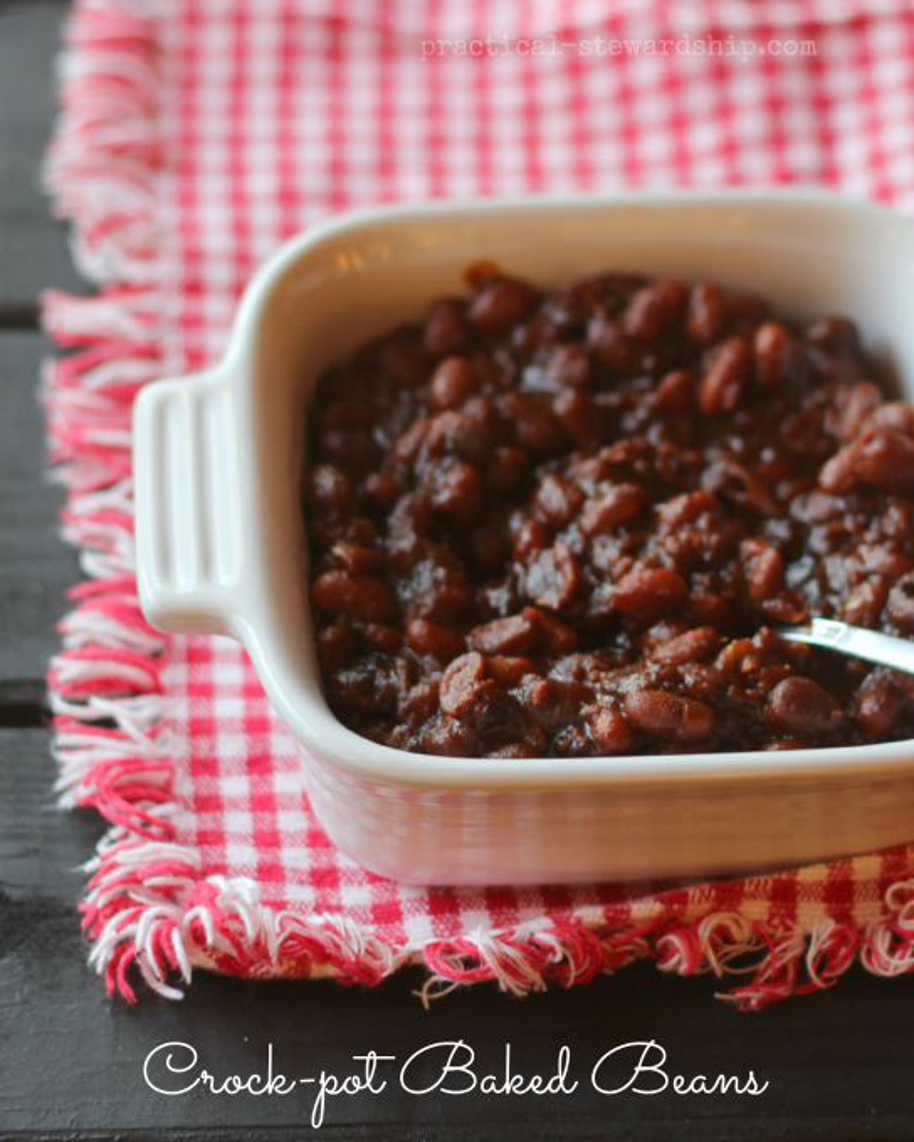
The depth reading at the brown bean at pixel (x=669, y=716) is 28.0cm.
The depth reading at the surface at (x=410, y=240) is 33.5cm.
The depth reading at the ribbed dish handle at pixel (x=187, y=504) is 29.5cm.
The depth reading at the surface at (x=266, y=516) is 29.6cm.
